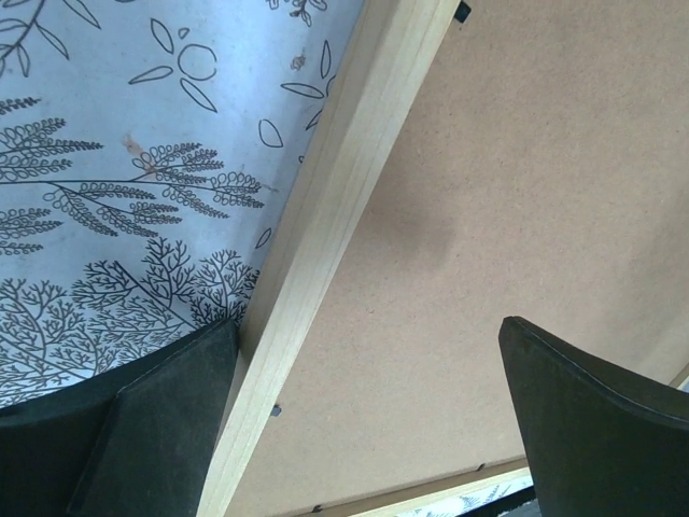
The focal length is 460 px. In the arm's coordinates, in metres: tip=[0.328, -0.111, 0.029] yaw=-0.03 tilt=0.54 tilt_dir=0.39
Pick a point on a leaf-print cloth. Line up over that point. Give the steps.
Leaf-print cloth: at (118, 115)
Going straight down, the gripper lands at: (348, 292)
Gap right in the image: about -0.051 m
Gap up in the image: about 0.069 m
Image right, in the arm's axes = (cos(yaw), sin(yaw)) = (cos(-0.03), sin(-0.03)) = (1.000, -0.030)
Image up, in the arm's axes = (-sin(yaw), cos(yaw)) = (0.030, 1.000)
Move = gap right * image right + gap up * image up = -0.051 * (1.000, -0.030) + 0.069 * (0.030, 1.000) = (-0.049, 0.071) m
Target = tip + move = (0.328, -0.111) + (-0.049, 0.071) = (0.279, -0.040) m
Distance to move = sqrt((-0.049)^2 + 0.071^2) = 0.086 m
Lined up before moving (within 0.02 m)? 0.086 >= 0.02, so no
